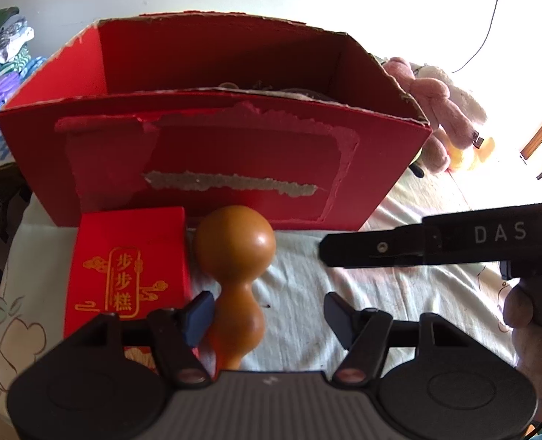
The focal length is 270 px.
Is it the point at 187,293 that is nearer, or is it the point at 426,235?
the point at 426,235

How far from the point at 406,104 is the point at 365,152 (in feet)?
0.195

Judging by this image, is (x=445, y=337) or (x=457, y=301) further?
(x=457, y=301)

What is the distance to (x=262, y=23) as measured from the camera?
0.243 m

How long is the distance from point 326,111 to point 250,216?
83 millimetres

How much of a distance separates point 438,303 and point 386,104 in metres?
0.197

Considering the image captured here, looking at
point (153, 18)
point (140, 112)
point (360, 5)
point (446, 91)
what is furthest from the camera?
point (360, 5)

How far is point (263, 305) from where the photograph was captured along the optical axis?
0.199 m

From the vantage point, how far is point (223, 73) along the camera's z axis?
0.293 metres

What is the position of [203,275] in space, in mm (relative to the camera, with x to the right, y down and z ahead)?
(-52, 42, 200)

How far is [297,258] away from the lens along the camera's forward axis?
22.7 cm

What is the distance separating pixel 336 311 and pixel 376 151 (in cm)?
10.9

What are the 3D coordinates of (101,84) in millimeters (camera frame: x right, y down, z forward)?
(-208, -169, 257)

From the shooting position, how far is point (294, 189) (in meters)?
0.196

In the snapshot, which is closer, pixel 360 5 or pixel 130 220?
pixel 130 220

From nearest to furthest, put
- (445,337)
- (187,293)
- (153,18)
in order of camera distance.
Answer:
(445,337)
(187,293)
(153,18)

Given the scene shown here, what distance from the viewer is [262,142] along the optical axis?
0.156 metres

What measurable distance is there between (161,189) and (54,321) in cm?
14.0

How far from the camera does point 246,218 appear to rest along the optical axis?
0.580ft

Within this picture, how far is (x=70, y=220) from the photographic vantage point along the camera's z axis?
0.192m

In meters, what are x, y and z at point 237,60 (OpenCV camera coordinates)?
(-0.040, -0.189, 0.280)

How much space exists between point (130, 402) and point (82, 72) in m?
0.300

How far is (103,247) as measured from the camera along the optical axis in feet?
0.509
